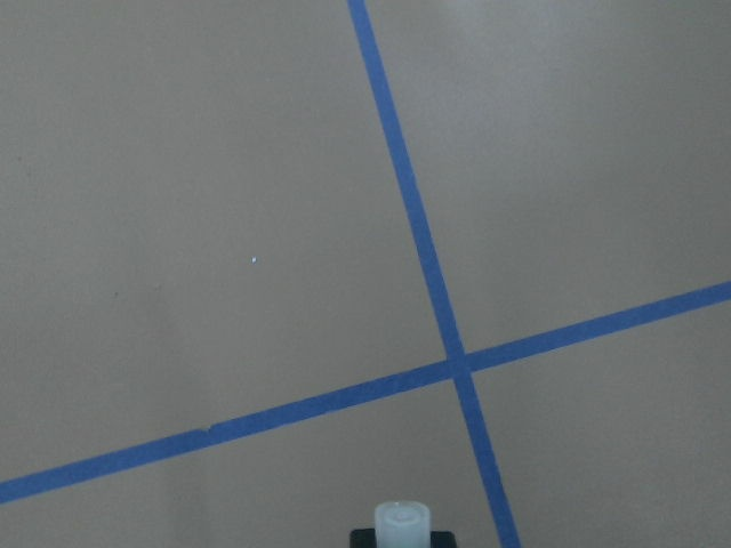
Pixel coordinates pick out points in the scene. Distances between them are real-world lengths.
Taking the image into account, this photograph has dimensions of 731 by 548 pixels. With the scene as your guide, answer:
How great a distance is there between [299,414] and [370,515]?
0.062m

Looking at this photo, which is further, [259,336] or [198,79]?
[198,79]

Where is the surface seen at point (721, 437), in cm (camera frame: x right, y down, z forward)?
(19.5, 8.8, 28.8)

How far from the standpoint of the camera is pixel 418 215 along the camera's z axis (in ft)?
0.982

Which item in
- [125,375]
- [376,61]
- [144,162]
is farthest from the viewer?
[376,61]

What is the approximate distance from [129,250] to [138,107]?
0.271 ft

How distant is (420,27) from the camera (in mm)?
320

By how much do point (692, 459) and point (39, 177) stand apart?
387 mm

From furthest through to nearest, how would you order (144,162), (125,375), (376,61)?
(376,61)
(144,162)
(125,375)

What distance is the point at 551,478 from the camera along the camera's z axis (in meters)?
0.279

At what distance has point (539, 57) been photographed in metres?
0.322

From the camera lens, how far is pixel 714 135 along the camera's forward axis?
0.320m

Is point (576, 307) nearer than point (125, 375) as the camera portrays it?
No

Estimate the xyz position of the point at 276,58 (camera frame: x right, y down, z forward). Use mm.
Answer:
(-52, -127, 310)

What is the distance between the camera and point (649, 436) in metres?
0.286

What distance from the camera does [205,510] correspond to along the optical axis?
0.265m

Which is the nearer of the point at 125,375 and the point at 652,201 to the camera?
the point at 125,375

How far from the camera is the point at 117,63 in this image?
30.3cm

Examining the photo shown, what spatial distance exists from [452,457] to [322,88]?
0.716ft

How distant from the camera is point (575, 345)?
292mm

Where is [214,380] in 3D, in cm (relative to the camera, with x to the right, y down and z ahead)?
(-7.9, 5.4, 27.6)

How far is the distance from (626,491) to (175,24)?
0.363m

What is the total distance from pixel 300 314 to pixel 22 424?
15.0 centimetres
